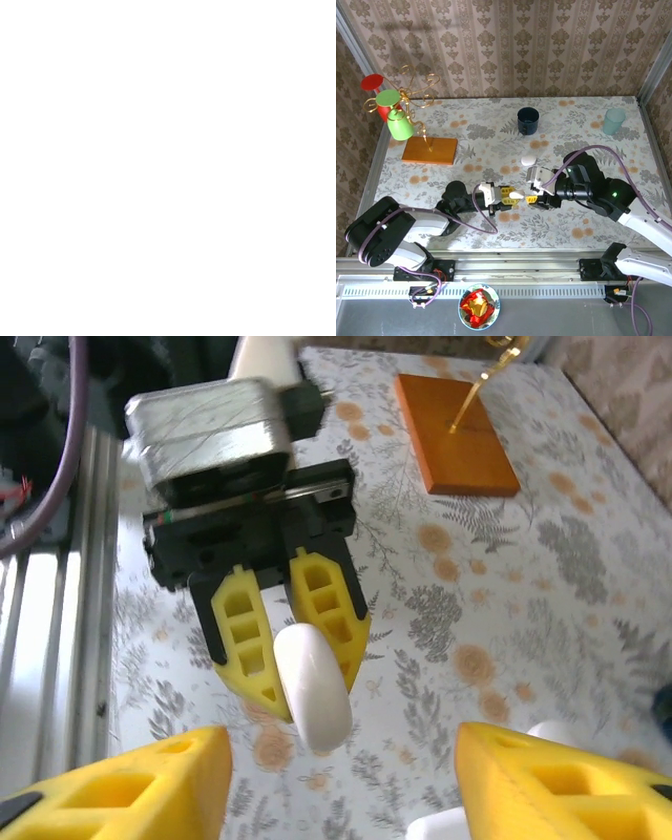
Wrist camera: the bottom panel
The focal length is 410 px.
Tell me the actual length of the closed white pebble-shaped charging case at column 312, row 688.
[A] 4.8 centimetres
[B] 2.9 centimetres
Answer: A
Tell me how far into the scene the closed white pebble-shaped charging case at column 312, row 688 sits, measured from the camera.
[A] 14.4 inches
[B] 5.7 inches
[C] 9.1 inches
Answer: B
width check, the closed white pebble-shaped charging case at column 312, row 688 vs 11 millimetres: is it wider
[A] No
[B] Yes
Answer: B
